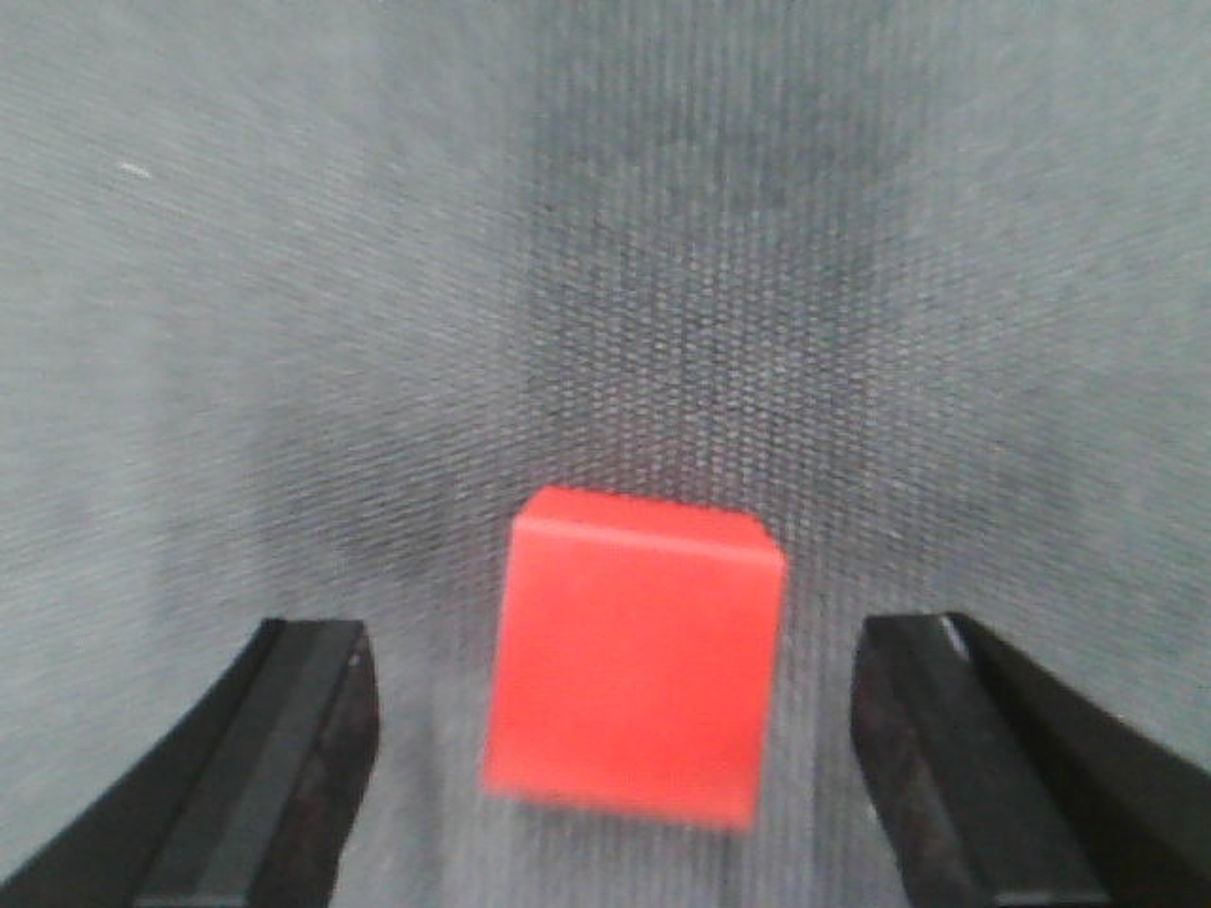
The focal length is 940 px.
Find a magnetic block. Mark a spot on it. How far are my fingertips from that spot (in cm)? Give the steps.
Where the fingertips would meet: pixel (604, 656), depth ≈ 12.0 cm
Magnetic block: pixel (636, 644), depth ≈ 11.9 cm
Ahead = object depth − fingertip depth = 11.9 − 12.0 = -0.1 cm
Right of the fingertips ≈ 0.4 cm
Down from the fingertips ≈ -0.2 cm
Straight-line distance = √(ahead² + right² + down²) = √((-0.1)² + 0.4² + (-0.2)²) = 0.5 cm
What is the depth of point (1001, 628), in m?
0.157
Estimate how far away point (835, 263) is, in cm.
15.6
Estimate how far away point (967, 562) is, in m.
0.157
